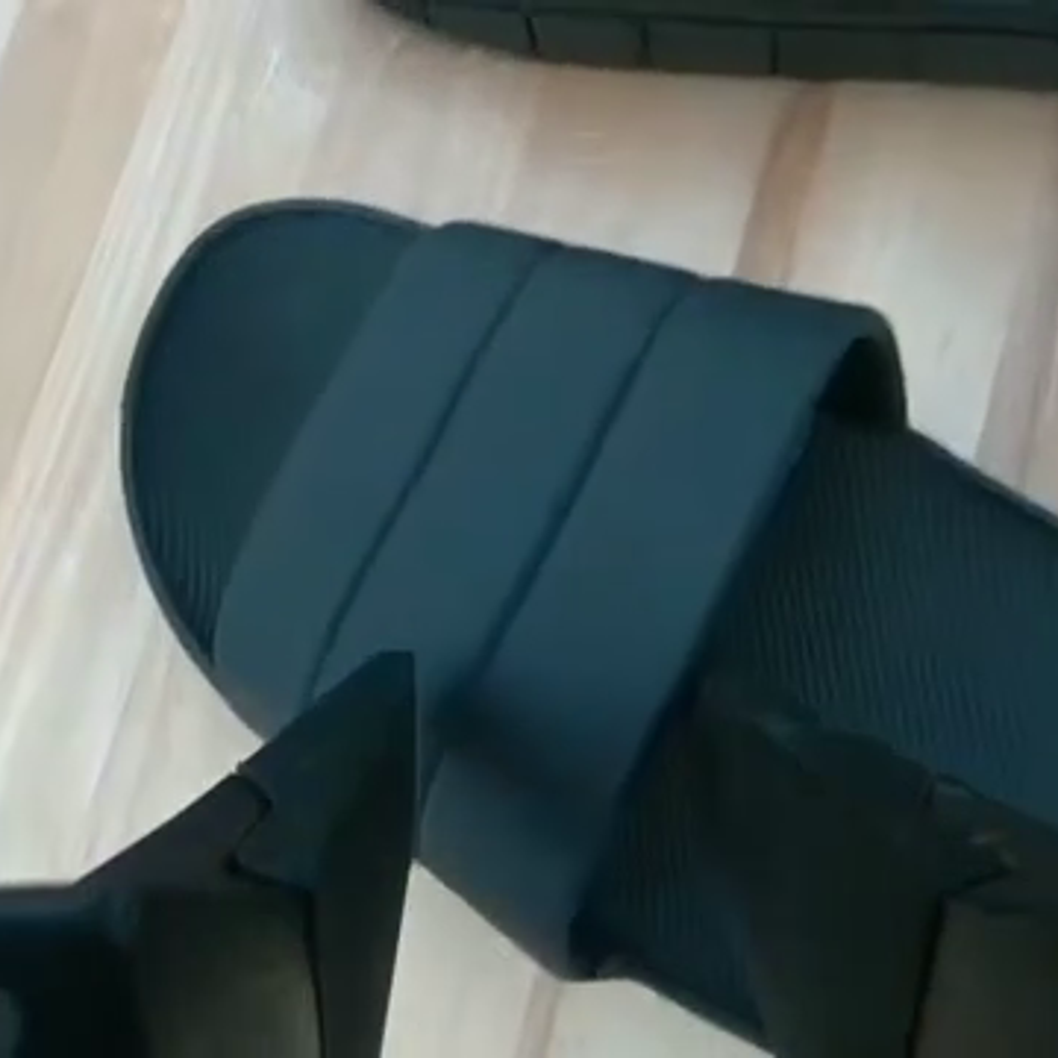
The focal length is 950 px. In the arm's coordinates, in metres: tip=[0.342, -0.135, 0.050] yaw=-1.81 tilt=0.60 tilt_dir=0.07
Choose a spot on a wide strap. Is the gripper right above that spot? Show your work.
Wide strap: pixel (527, 504)
Where the gripper would land: (571, 707)
Error right in the image: about -0.005 m
Error up in the image: about 0.026 m
Image right, in the arm's axes = (cos(yaw), sin(yaw)) = (cos(-1.81), sin(-1.81)) = (-0.237, -0.972)
Image up, in the arm's axes = (-sin(yaw), cos(yaw)) = (0.972, -0.237)
Move = error right * image right + error up * image up = -0.005 * (-0.237, -0.972) + 0.026 * (0.972, -0.237) = (0.026, -0.001) m
New position = tip + move = (0.342, -0.135) + (0.026, -0.001) = (0.368, -0.136) m
Length of the move = sqrt(0.026^2 + (-0.001)^2) = 0.026 m
Lined up (within 0.02 m)? 0.026 >= 0.02, so no
